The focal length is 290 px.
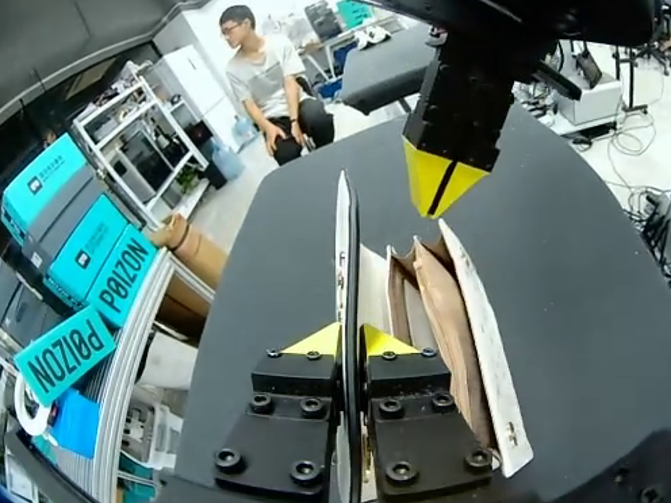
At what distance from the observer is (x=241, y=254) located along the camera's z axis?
1.923ft

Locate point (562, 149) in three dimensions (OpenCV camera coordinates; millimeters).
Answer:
(369, -158, 336)

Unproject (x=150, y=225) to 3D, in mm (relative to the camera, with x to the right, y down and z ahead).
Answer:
(-1805, -212, 2370)

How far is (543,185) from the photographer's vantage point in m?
0.322

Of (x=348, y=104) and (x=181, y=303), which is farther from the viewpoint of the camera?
(x=181, y=303)

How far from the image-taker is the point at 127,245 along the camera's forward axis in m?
0.814

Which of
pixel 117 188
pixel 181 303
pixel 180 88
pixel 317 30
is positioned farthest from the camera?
pixel 317 30

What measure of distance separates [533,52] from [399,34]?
2004mm

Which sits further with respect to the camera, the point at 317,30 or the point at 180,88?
the point at 317,30

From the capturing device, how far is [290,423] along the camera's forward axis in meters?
0.066

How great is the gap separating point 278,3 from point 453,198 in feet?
17.522

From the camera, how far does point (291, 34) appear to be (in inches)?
148.85

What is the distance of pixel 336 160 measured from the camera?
0.651 m

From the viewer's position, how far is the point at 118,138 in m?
2.329

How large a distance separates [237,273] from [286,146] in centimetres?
106.6

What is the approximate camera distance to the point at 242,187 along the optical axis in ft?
10.463

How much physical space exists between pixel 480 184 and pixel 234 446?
0.438 meters

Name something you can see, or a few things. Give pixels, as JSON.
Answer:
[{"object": "bag", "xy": [443, 321]}]
